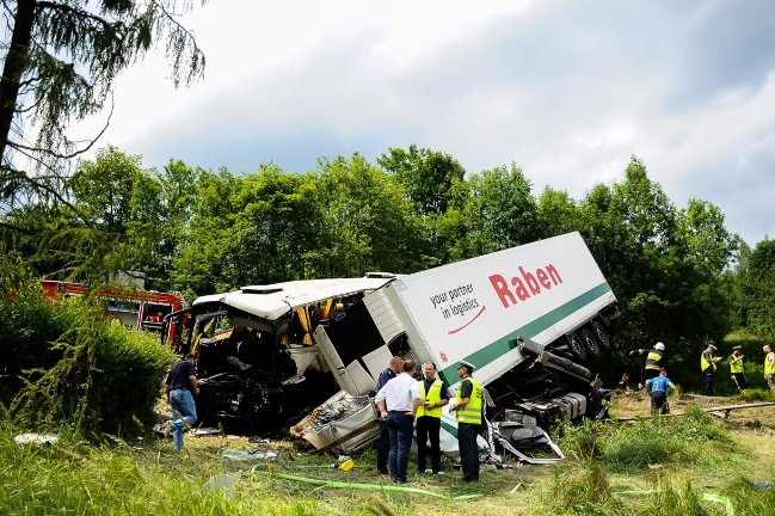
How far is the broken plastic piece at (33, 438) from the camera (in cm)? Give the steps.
Endpoints: (14, 438), (58, 438)
Actual size ≈ 29.0 cm
Size in pixels = 58 − 14 = 44 px
Focal length ≈ 650 px
Depth = focal length × actual size ÷ size in pixels = 650 × 29.0 ÷ 44 = 428.4 cm
